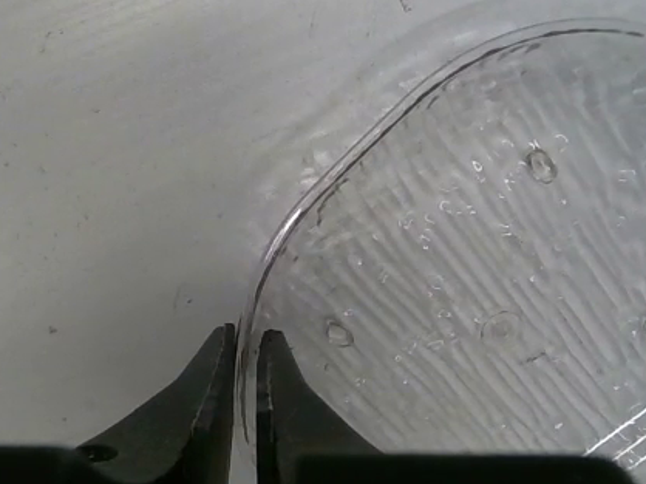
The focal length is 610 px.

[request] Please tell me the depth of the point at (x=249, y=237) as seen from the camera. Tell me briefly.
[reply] Roughly 5.8 inches.
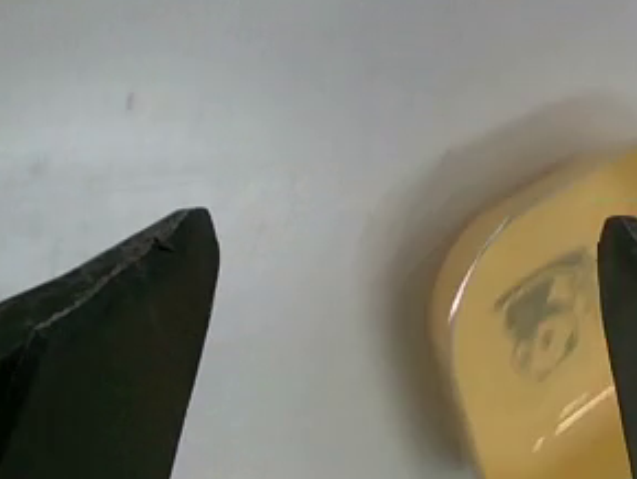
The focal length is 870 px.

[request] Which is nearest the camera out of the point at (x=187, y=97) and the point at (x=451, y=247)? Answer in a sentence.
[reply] The point at (x=187, y=97) is nearer.
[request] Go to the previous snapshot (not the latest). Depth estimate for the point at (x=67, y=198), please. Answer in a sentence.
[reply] The depth is 5.3 inches.
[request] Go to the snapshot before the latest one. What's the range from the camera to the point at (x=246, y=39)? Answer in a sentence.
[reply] The depth is 5.2 inches.
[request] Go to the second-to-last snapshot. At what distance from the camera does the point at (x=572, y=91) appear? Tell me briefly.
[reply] About 5.7 inches.
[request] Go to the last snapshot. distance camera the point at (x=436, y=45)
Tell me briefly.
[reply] Looks like 11.3 inches.
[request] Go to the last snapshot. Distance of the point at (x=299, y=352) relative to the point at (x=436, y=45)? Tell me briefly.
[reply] Best guess: 4.5 inches.
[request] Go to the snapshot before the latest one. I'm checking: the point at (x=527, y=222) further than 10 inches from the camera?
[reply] no
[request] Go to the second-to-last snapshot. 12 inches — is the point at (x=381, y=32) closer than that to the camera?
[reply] yes
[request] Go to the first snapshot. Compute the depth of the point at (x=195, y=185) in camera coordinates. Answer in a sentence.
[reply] The point at (x=195, y=185) sits about 5.5 inches away.
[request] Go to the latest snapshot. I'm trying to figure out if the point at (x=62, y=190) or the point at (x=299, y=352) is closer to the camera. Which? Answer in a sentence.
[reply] It looks like the point at (x=62, y=190) is nearer.
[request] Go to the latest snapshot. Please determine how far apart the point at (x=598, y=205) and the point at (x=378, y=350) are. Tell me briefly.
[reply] 4.2 inches
